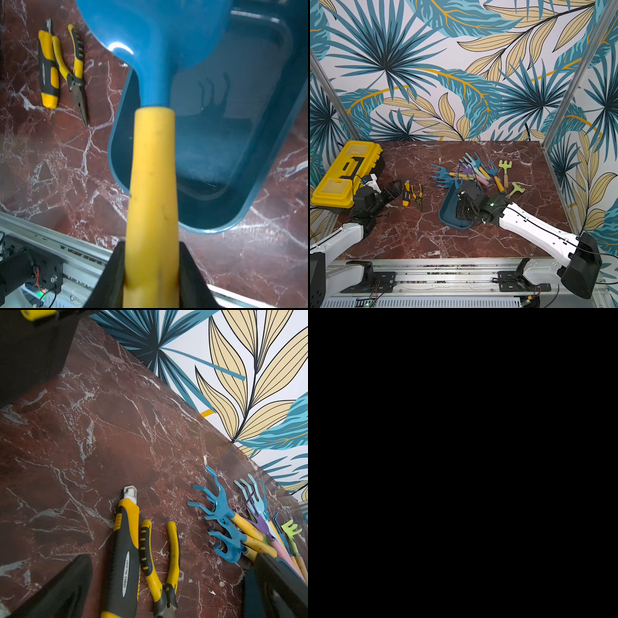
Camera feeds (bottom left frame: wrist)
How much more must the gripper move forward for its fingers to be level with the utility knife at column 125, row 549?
2.6 inches.
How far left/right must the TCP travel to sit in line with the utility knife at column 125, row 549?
Left: 2.0 inches.
